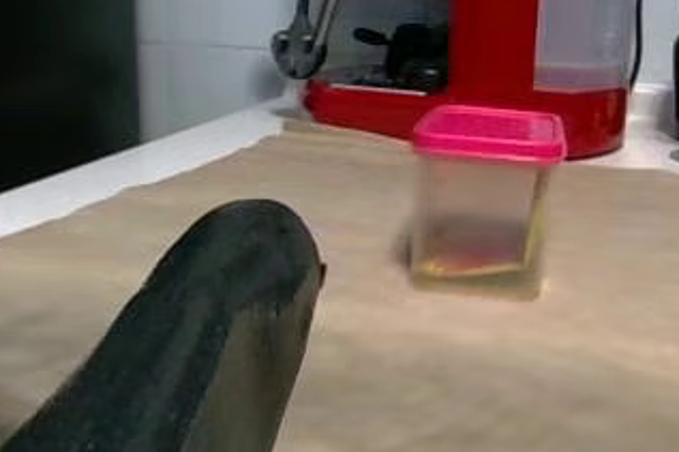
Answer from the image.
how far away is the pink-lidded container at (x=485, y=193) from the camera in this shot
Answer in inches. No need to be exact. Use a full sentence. The pink-lidded container at (x=485, y=193) is at a depth of 14 inches.
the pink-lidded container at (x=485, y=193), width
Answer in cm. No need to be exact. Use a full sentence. The breadth of the pink-lidded container at (x=485, y=193) is about 5 centimetres.
